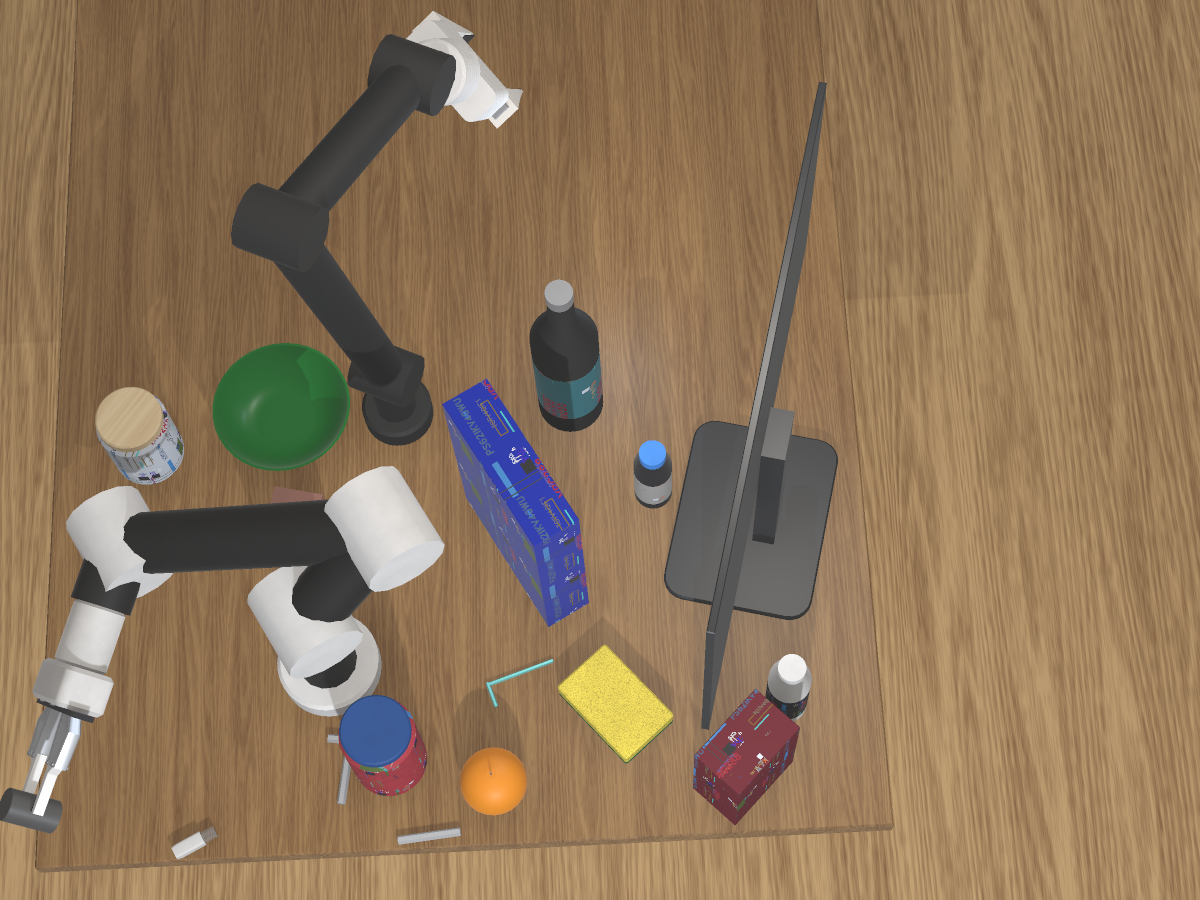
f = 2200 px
Q: Width of the sponge located at (615,703) please. Measure in centimeters.
A: I'd put it at 7 cm.
Q: Actual length of the sponge located at (615,703), please. Measure in centimeters.
A: I'd say 12 cm.
Q: How far is the monitor located at (715,471) from me, looking through this camera (centimeters)?
A: It's about 254 cm away.
Q: Edge to edge, how wide is the jar located at (139,435) (centimeters)?
A: Maybe 8 cm.
Q: How far does the sponge located at (615,703) lie from the point of view of this shot (centimeters)?
A: Roughly 243 cm from the viewpoint.
Q: what is distance of the jar located at (139,435) to the camera
Measure in centimeters.
A: The depth is 246 cm.
Q: The bottle located at (566,361) — depth (centimeters)?
A: The camera is 239 cm from the bottle located at (566,361).
